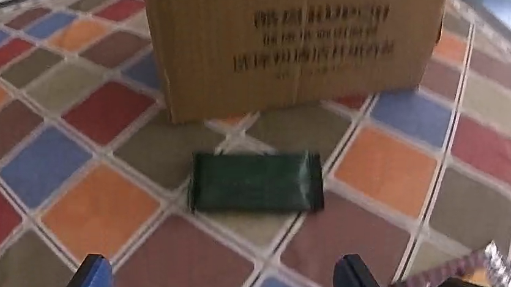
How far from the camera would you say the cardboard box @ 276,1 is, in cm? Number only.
22.7
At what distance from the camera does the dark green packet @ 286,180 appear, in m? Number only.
0.248
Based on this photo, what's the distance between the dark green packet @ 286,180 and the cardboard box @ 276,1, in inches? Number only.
4.7
